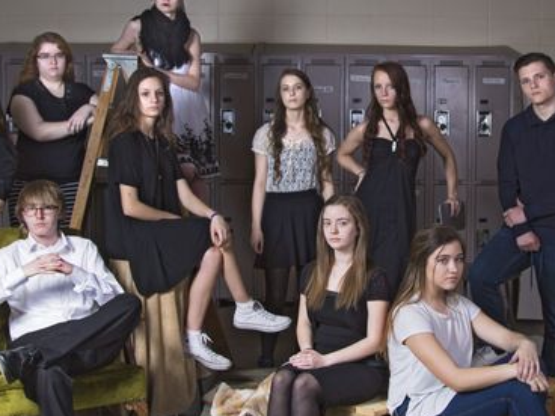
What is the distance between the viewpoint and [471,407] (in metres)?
2.95

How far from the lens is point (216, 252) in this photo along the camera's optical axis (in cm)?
377

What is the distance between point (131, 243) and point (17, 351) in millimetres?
810

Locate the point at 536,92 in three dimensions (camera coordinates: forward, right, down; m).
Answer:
(3.91, 1.08, -0.48)

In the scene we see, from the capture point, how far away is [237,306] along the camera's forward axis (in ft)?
12.9

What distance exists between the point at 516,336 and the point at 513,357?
0.25ft

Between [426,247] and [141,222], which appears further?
[141,222]

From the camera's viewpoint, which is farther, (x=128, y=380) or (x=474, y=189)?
(x=474, y=189)

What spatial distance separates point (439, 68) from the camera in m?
6.25

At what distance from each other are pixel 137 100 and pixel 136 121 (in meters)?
0.08

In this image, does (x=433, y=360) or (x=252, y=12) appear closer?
(x=433, y=360)

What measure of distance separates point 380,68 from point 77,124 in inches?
53.5

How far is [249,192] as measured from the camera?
20.8ft

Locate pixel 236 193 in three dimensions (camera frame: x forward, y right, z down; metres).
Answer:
(6.36, -0.28, -0.10)

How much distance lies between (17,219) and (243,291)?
1044mm

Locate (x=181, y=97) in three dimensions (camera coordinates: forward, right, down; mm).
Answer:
(4379, -446, -516)

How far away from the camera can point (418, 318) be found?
9.89 feet

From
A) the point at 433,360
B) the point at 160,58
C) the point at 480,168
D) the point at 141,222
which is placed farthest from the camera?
the point at 480,168

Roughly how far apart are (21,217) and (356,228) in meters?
1.24

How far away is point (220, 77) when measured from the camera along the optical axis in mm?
6357

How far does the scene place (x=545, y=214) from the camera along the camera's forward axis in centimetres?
396

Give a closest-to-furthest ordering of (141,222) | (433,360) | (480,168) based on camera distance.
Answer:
(433,360) < (141,222) < (480,168)

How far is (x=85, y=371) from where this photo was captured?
3.26 meters
